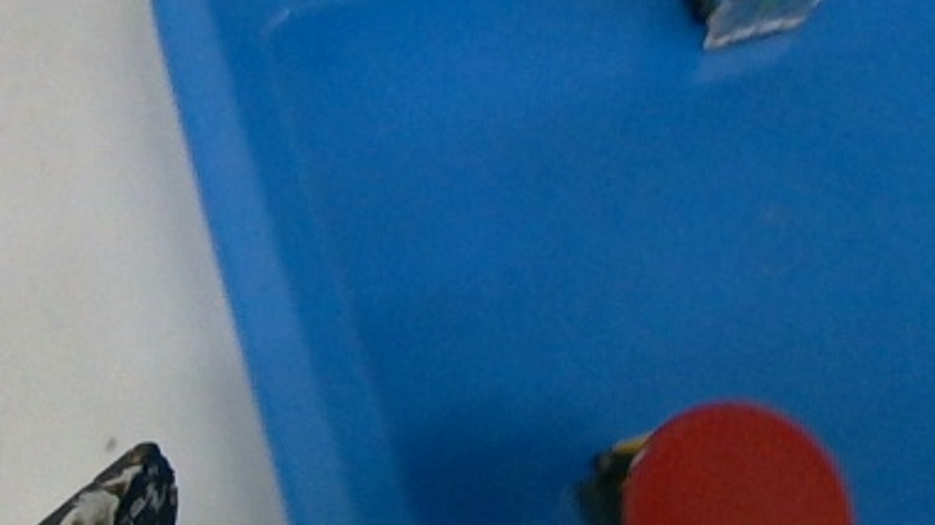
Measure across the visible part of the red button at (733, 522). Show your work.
Actual size ≈ 4.0 cm
Endpoints: (622, 522), (854, 522)
Size in pixels = 854 − 622 = 232 px
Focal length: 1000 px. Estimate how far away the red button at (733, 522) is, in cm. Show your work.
Distance = focal length × actual size ÷ size in pixels = 1000 × 4.0 ÷ 232 = 17.2 cm
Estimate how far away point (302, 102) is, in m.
0.272
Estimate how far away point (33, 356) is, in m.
0.242
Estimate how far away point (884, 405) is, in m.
0.254
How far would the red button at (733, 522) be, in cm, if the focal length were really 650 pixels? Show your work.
Distance = focal length × actual size ÷ size in pixels = 650 × 4.0 ÷ 232 = 11.2 cm
